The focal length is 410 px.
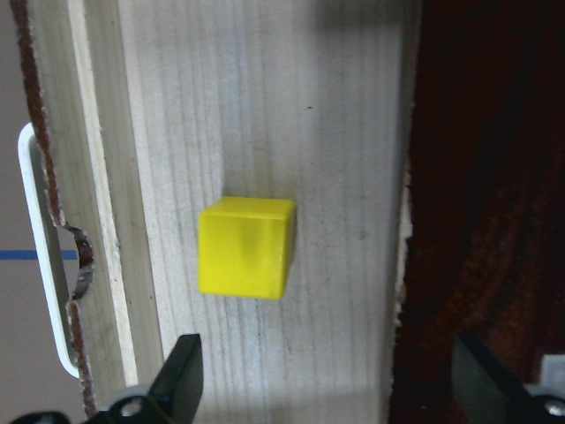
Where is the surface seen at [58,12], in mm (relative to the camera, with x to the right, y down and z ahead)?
(-94, -82, 167)

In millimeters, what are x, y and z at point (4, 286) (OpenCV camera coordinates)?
(-279, 75, 403)

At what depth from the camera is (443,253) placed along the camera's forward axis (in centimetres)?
19.0

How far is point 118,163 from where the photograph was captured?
19.8 centimetres

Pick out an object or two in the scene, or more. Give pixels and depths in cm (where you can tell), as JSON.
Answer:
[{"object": "white handle", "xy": [44, 266]}, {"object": "drawer floor", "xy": [335, 132], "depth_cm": 20.6}, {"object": "block", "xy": [245, 248], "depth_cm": 18.4}]

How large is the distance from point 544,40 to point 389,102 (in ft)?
0.220

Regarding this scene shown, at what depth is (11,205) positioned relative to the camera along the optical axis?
0.396 m

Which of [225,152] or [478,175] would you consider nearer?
[478,175]

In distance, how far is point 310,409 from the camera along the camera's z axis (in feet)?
0.798

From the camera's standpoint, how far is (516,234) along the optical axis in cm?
18.2

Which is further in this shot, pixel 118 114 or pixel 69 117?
pixel 118 114

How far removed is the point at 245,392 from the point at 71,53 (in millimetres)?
200

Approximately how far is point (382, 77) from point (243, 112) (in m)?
0.071

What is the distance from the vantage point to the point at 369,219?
0.211m

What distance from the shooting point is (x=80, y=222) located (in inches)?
7.11

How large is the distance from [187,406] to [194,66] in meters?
0.156

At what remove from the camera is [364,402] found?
23.7 cm

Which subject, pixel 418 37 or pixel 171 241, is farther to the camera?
pixel 171 241
